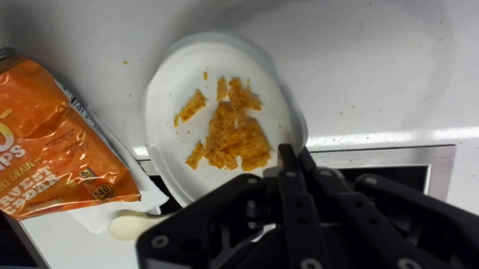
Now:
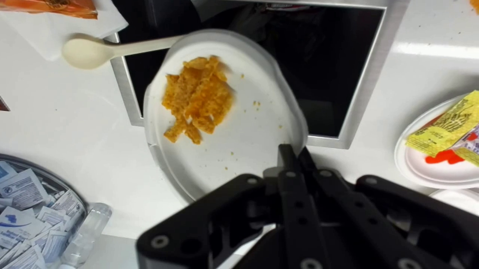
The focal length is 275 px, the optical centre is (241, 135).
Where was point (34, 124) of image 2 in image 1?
out of view
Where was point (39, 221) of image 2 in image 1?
out of view
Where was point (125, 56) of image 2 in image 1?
hidden
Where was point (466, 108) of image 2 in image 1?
out of view
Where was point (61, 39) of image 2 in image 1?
[108, 215]
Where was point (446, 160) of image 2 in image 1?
out of view
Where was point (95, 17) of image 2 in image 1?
[139, 199]
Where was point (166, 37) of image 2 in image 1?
hidden
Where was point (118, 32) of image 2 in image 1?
[160, 205]
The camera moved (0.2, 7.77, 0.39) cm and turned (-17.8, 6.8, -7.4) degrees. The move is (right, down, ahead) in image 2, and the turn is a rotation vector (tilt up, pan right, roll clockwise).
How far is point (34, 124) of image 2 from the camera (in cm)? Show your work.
In image 1: out of view, so can't triangulate
Estimated depth ≈ 40.9 cm
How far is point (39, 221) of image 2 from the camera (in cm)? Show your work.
In image 1: out of view, so can't triangulate
Estimated depth ≈ 46.9 cm
